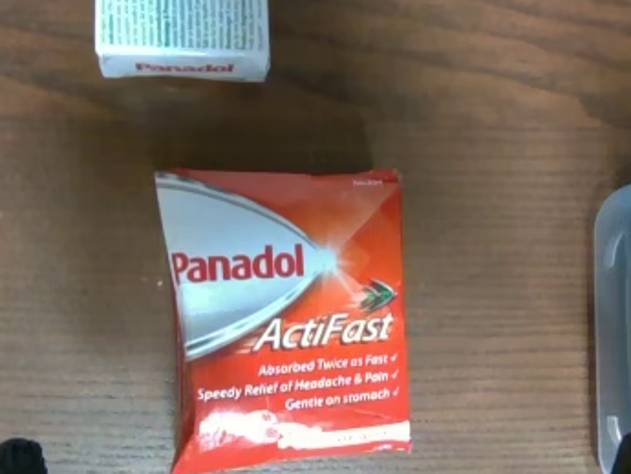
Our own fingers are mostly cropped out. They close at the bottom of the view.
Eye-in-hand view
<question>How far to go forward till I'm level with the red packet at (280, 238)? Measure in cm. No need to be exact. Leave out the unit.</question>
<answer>8</answer>
